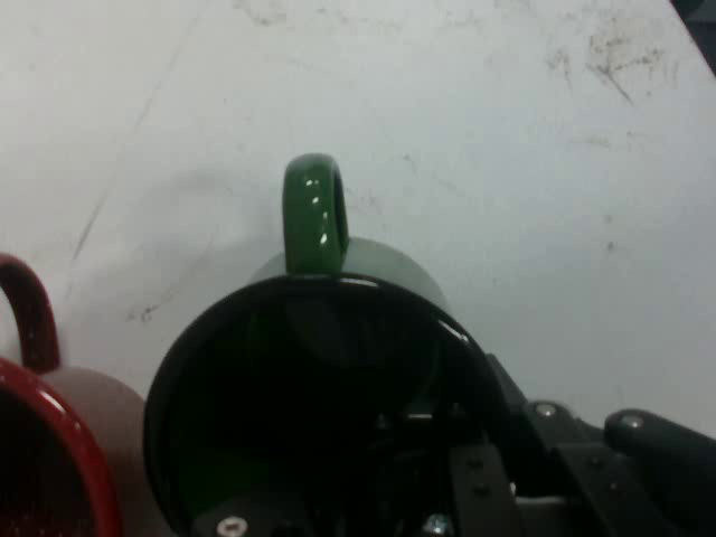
Input: At what distance from the camera does the spot at (18, 269) appear? No need to be exact. Answer in a sentence.
Output: It's roughly 24cm from the lens.
Input: At what distance from the camera does the spot at (684, 376) appear? No need to be exact. Answer in a sentence.
Output: It's roughly 25cm from the lens.
Input: At what distance from the camera does the spot at (490, 232) appear? No need to be exact. Answer in a sentence.
Output: It's roughly 26cm from the lens.
Input: At what distance from the camera does the spot at (590, 35) appear? No need to be exact. Answer in a sentence.
Output: It's roughly 27cm from the lens.
Input: At what distance from the camera does the spot at (171, 109) appear? No need to be exact. Answer in a sentence.
Output: It's roughly 26cm from the lens.
Input: At what distance from the camera does the spot at (10, 40) appear? No need to be exact. Answer in a sentence.
Output: It's roughly 26cm from the lens.
Input: Where along the depth axis is the spot at (671, 275), counting from the camera? No need to be exact. Answer in a sentence.
Output: It's about 26cm away.
